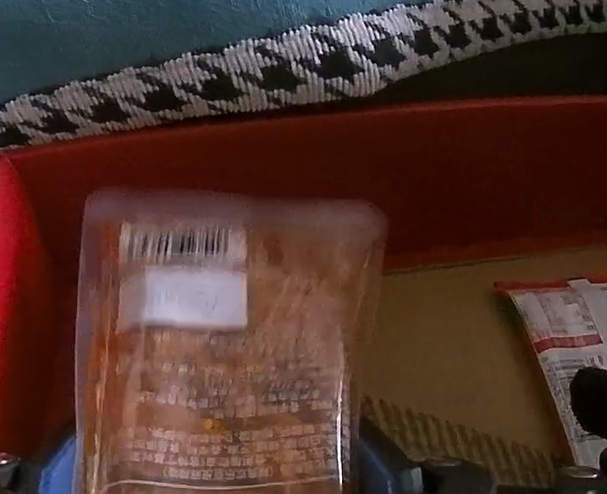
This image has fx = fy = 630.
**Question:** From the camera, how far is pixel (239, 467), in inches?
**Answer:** 4.8in or so.

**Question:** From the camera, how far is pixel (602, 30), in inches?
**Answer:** 9.6in or so.

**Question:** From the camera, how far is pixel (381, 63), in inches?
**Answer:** 7.4in or so.

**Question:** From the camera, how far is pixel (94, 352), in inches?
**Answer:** 5.2in or so.

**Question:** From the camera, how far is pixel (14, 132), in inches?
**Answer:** 7.2in or so.

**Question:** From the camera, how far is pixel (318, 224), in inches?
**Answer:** 6.4in or so.

